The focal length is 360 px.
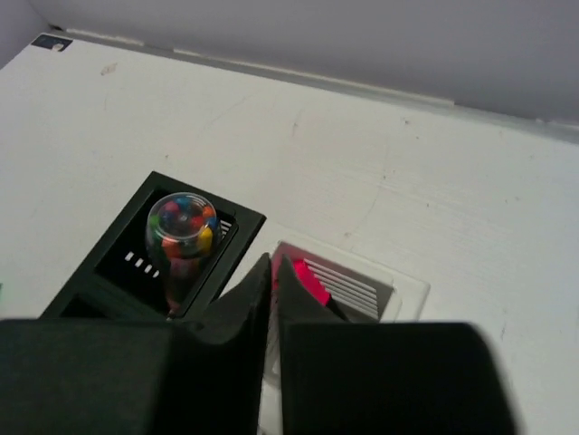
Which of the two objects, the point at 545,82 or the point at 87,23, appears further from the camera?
the point at 87,23

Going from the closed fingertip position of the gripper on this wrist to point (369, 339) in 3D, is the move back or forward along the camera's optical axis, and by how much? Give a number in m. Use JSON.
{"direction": "back", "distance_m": 0.117}

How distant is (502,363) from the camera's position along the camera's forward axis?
0.272m

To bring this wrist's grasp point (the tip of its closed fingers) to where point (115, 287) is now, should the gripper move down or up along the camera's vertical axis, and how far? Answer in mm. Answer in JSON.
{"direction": "down", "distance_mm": 26}

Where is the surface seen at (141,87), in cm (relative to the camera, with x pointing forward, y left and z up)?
(55.5, 23.4, 21.3)

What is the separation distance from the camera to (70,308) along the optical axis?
0.766 feet

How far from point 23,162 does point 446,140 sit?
1.943ft

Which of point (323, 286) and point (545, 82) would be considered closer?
point (323, 286)

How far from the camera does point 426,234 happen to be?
13.26 inches

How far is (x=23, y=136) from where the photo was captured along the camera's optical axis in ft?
1.852

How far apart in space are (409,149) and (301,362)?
390 mm

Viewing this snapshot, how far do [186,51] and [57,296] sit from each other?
1.601ft

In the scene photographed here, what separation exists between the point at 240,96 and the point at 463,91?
28.4 centimetres

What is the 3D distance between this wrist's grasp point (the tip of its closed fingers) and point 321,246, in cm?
6.8

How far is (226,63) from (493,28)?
36.1 centimetres

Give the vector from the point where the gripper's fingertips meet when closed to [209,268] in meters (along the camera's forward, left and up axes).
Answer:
(0.073, 0.044, -0.012)

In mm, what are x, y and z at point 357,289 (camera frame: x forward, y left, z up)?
(219, -42, -41)

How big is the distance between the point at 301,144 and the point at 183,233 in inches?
9.64

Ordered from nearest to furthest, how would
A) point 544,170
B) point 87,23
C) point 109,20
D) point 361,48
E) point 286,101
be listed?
point 544,170 → point 361,48 → point 286,101 → point 109,20 → point 87,23

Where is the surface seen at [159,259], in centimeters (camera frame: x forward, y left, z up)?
(22.8, 8.4, -2.4)

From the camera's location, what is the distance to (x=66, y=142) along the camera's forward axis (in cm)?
53.1

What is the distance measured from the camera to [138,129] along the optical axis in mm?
506

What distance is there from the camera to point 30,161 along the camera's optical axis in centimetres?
52.8

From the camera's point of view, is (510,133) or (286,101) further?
(286,101)

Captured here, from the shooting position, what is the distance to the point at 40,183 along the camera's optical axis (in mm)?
498

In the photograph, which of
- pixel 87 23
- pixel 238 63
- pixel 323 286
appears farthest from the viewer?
pixel 87 23

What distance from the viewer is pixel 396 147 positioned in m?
0.393
